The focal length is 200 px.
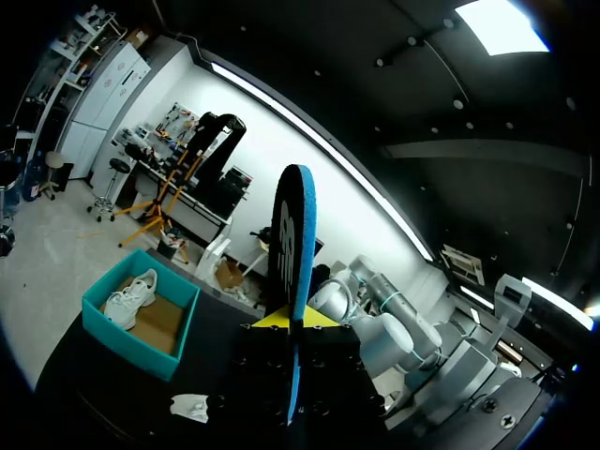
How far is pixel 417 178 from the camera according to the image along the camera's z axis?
3.227 metres

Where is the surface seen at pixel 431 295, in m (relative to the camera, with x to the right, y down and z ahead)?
(3.678, 1.825, 4.364)

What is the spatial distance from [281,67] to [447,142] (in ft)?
8.318

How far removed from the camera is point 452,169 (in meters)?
2.249

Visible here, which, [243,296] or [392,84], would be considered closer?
[392,84]

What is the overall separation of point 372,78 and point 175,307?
2865mm

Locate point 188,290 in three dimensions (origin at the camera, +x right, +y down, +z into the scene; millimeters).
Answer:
(-423, 233, 657)

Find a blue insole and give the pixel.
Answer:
(292, 234)

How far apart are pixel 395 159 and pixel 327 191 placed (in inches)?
54.84

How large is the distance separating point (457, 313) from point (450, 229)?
120.52 inches

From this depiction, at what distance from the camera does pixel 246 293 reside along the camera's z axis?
107.03 inches

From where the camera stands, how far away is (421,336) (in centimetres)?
47.0

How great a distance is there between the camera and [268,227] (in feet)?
10.492

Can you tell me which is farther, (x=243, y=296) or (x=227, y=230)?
(x=227, y=230)

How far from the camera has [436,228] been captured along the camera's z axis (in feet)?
12.242

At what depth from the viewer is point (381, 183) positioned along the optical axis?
10.455ft

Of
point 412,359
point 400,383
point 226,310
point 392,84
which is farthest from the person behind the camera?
point 400,383

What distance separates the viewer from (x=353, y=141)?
287.8cm
